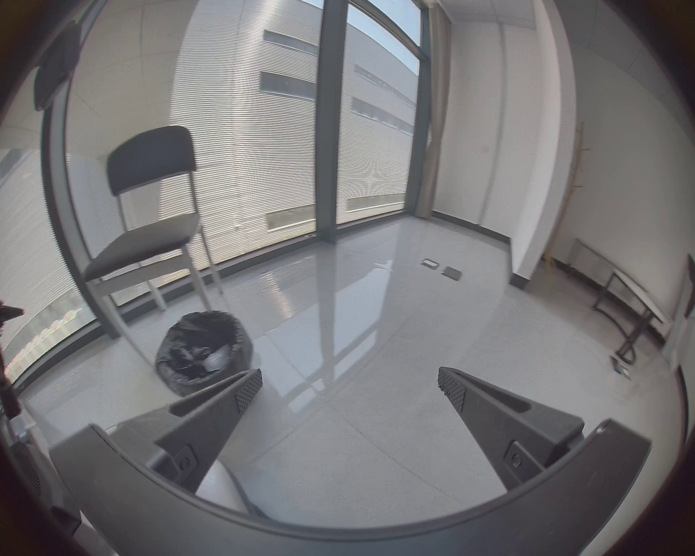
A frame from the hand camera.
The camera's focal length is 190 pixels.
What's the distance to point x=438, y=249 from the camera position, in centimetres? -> 148.7 cm
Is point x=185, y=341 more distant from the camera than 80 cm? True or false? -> false
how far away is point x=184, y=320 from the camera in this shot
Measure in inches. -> 16.3 in
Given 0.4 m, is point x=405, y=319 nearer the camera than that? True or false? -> false
